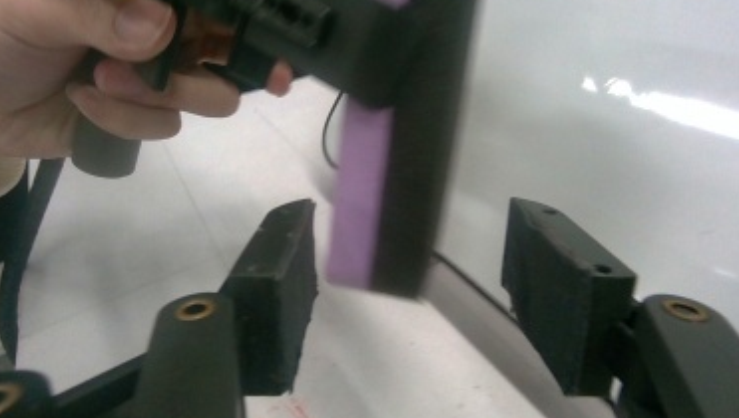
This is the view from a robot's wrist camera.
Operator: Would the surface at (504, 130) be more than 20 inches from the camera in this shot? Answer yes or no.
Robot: no
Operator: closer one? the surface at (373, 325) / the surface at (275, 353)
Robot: the surface at (275, 353)
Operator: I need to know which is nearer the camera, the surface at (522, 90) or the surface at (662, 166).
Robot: the surface at (662, 166)
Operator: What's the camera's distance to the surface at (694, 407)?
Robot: 2.0 inches
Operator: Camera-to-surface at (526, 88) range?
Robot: 7.8 inches
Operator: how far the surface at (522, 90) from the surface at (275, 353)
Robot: 6.8 inches
